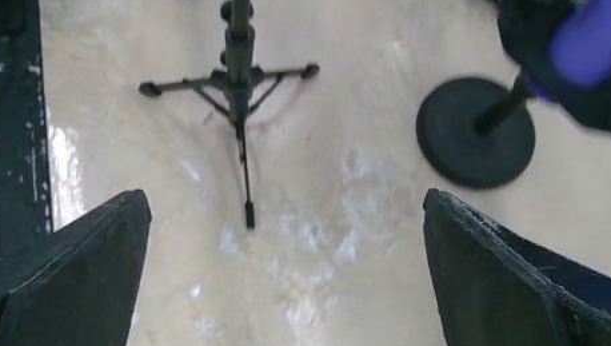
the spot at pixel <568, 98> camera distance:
269 millimetres
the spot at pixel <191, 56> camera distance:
533 millimetres
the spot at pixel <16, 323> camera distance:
79 millimetres
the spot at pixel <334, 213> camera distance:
508 millimetres
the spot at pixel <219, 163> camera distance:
509 millimetres
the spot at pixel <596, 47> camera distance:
256 millimetres
